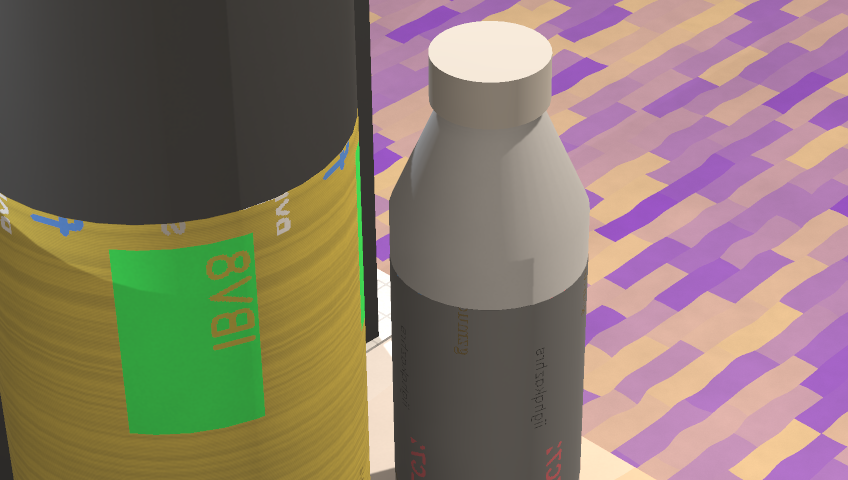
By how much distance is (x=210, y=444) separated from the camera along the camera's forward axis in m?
0.485

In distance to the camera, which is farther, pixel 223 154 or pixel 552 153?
pixel 552 153

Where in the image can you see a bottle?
(488, 270)

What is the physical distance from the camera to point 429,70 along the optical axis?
20.69 inches

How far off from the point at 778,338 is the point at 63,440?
123.9 cm

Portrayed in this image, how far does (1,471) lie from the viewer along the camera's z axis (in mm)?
580

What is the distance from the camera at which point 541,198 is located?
20.90 inches

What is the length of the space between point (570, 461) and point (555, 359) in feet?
0.132

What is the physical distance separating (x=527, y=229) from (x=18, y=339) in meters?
0.127

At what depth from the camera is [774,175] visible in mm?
1867

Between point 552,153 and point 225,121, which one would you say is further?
point 552,153

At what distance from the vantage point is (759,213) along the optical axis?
1.819 m

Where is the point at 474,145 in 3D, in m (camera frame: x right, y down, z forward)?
(0.012, -0.023, 0.525)

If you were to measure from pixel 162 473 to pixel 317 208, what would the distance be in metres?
0.071

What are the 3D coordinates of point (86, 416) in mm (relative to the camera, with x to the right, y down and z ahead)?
(-75, 39, 483)

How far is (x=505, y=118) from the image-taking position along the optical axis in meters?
0.519

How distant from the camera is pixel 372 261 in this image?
655 mm

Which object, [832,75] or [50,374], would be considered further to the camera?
[832,75]
